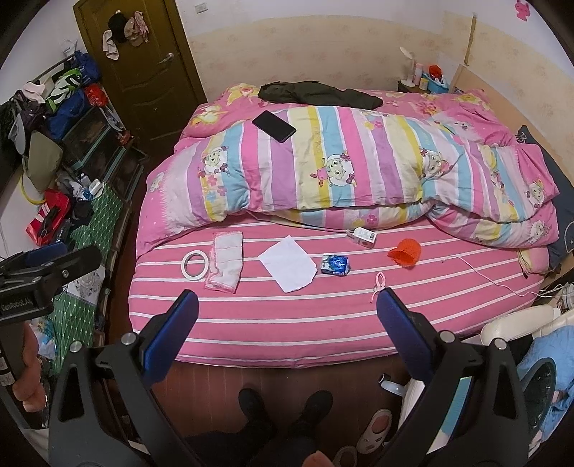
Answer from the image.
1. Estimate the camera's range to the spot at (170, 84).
~1342 mm
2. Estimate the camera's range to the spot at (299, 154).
~661 mm
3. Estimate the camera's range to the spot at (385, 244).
~661 mm
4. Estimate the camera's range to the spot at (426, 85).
~1287 mm
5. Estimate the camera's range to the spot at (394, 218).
~648 mm
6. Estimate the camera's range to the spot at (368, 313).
~550 mm
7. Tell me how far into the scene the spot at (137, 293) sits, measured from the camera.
~654 mm
